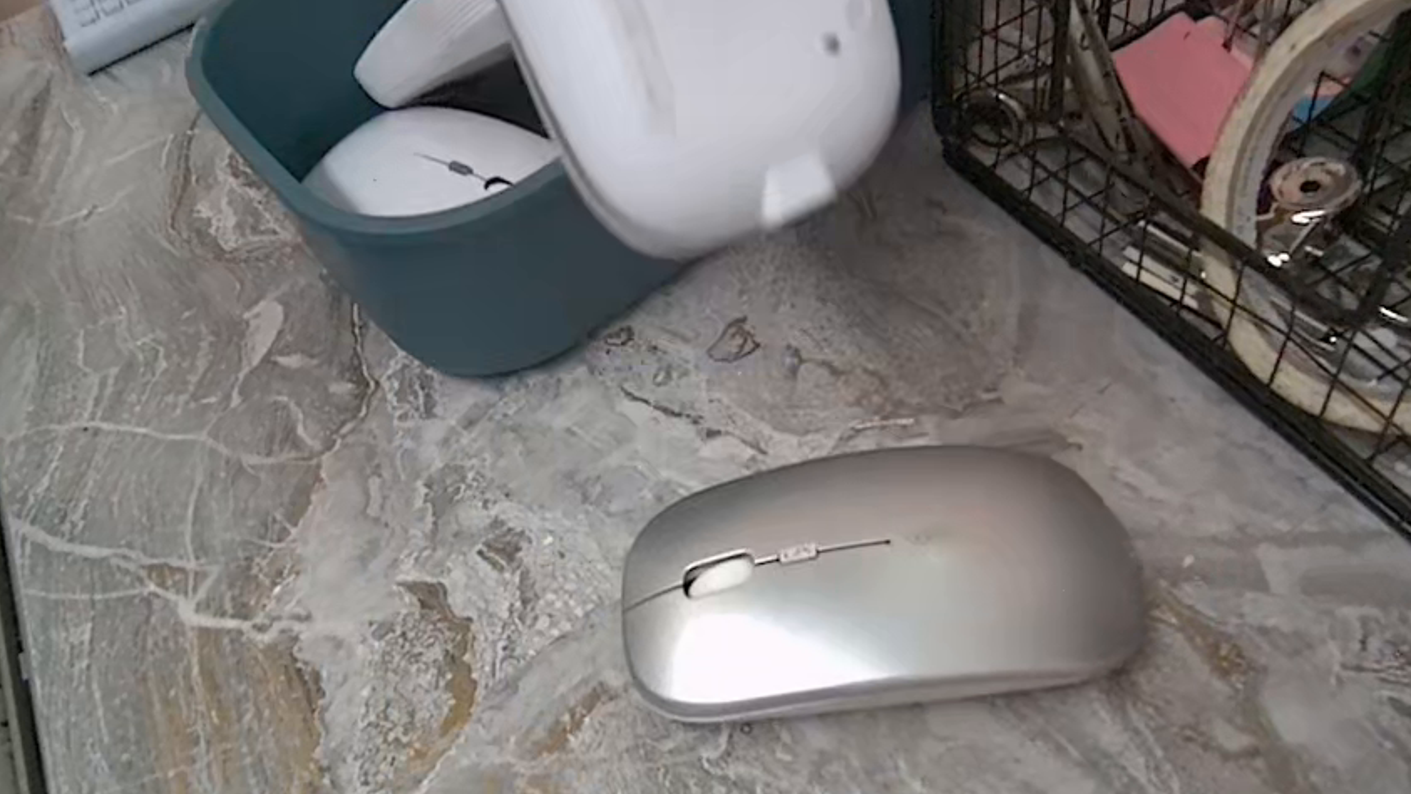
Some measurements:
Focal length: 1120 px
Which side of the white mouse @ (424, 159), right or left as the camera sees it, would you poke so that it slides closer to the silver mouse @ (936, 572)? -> Left
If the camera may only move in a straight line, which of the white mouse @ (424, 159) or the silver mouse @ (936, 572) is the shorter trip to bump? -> The silver mouse
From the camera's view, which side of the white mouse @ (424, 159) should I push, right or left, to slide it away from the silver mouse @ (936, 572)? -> Right
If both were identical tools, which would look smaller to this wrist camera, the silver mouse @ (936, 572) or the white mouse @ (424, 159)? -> The white mouse
